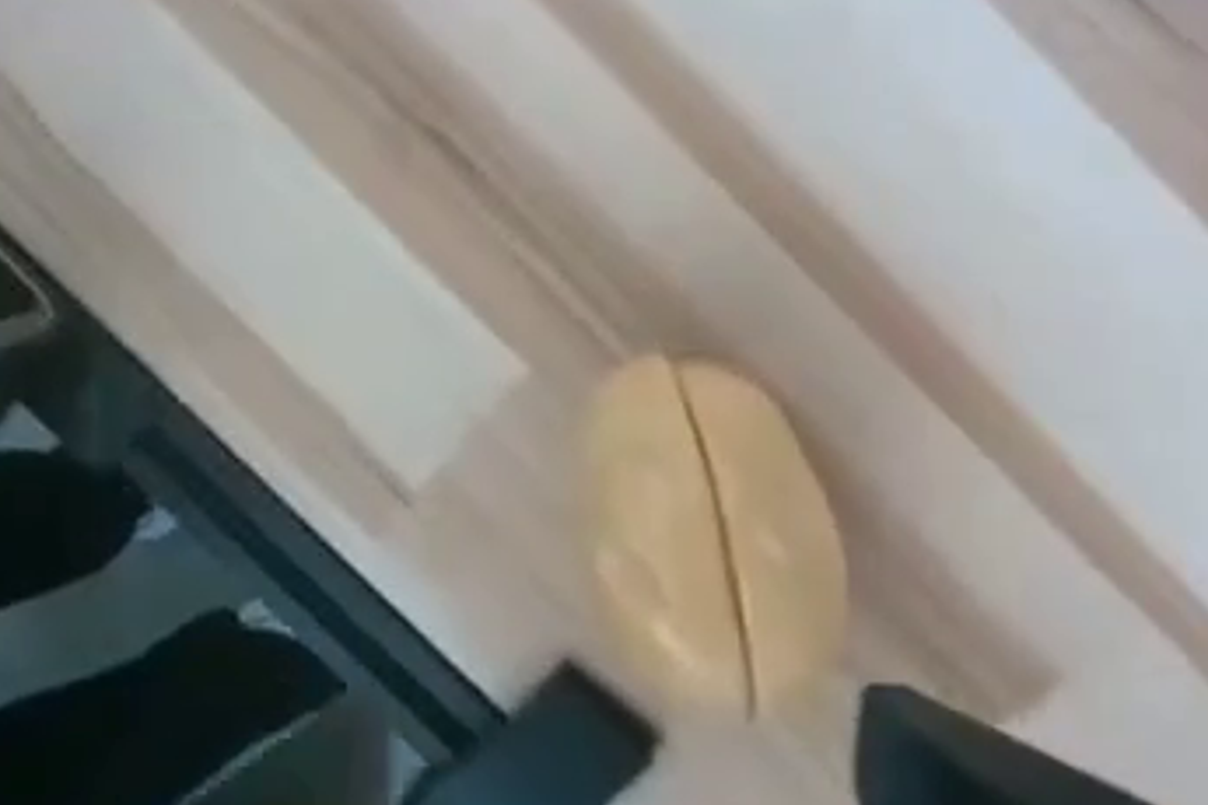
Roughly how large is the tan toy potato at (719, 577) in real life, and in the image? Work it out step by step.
True size ≈ 5.0 cm
Edge pixels: (709, 365), (726, 708)
Apparent size = √((726 − 709)² + (708 − 365)²) = 343 px
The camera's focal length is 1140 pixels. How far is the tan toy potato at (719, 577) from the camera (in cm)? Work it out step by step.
Depth = focal length × true size ÷ apparent size = 1140 × 5.0 ÷ 343 = 16.6 cm
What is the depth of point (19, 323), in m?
0.199
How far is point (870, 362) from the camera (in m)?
0.181
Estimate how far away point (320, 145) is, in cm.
19.4
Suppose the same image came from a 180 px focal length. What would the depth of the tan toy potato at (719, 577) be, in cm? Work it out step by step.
Depth = focal length × true size ÷ apparent size = 180 × 5.0 ÷ 343 = 2.6 cm
